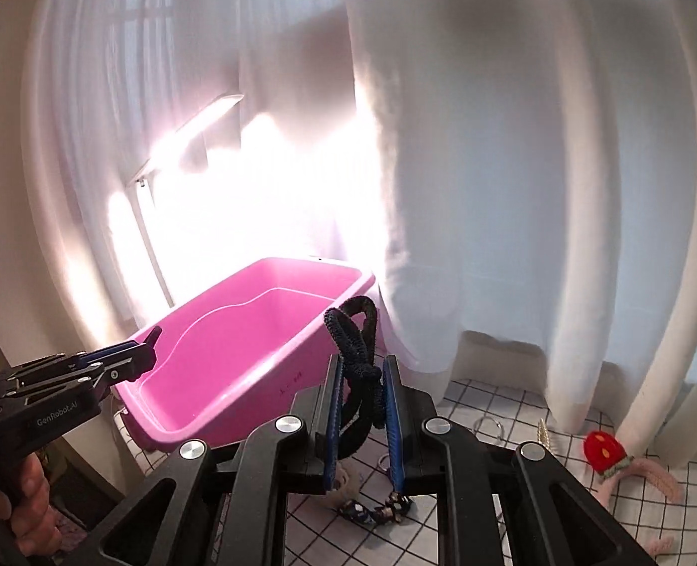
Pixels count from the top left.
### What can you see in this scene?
A pink tub, white curtains, a black knotted cord, a lamp, a few small accessories and two grippers, one held by a hand.

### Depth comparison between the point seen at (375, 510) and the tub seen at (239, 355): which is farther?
the tub

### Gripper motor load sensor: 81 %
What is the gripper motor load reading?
81 %

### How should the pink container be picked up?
Grip it firmly by its rim and keep it level while lifting.

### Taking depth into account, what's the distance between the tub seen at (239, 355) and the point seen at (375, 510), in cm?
~36.0 centimetres

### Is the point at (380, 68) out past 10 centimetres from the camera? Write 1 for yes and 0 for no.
1

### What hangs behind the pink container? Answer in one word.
Curtains

